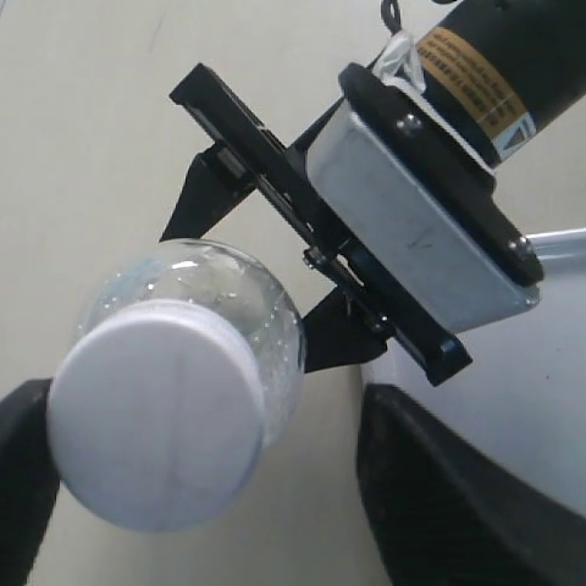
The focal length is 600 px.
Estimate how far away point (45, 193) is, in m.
0.404
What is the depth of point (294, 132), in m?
0.370
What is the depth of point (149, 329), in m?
0.101
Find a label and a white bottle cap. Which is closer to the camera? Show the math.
Label: at (452, 60), depth ≈ 20.9 cm
White bottle cap: at (156, 405), depth ≈ 10.1 cm
Depths: 10.1 < 20.9
Answer: white bottle cap
